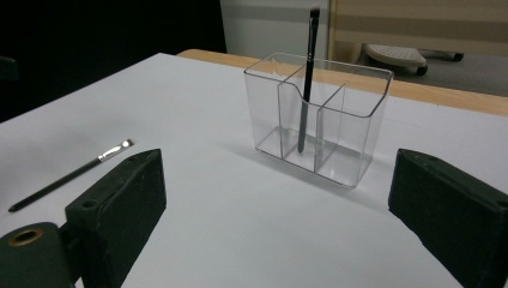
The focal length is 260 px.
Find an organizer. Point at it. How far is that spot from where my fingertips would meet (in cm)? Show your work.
Where the fingertips would meet: at (273, 163), depth ~ 11.2 cm
Organizer: at (344, 105), depth ~ 26.8 cm
Ahead = object depth - fingertip depth = 26.8 - 11.2 = 15.6 cm
Right of the fingertips ~ 8.6 cm
Down from the fingertips ~ -4.9 cm
Distance = sqrt(ahead**2 + right**2 + down**2) = sqrt(15.6**2 + 8.6**2 + (-4.9)**2) = 18.5 cm
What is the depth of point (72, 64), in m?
1.177
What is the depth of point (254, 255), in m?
0.215
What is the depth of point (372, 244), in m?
0.211
